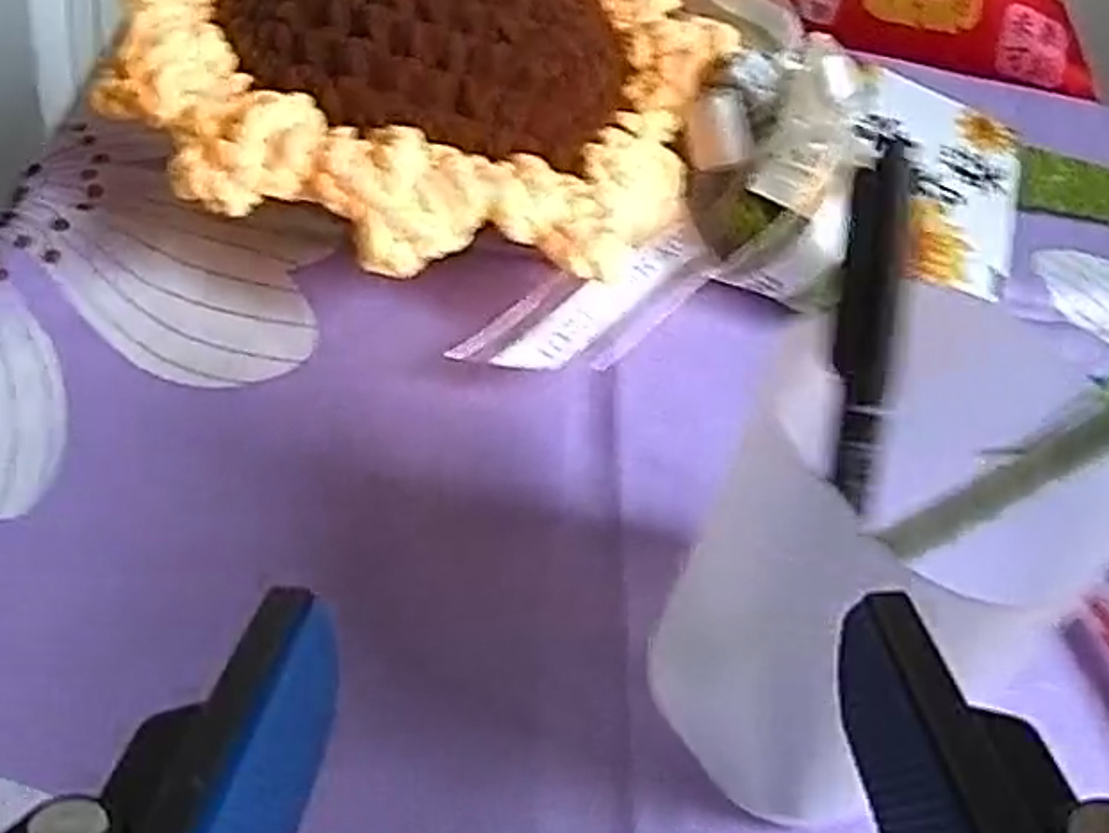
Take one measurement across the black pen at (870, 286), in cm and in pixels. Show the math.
Actual span ≈ 6.1 cm
Endpoints: (847, 502), (886, 137)
Apparent span = sqrt((886 - 847)^2 + (502 - 137)^2) = 367 px
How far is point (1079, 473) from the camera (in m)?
0.18
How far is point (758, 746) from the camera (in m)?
0.20
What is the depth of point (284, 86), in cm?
29.2
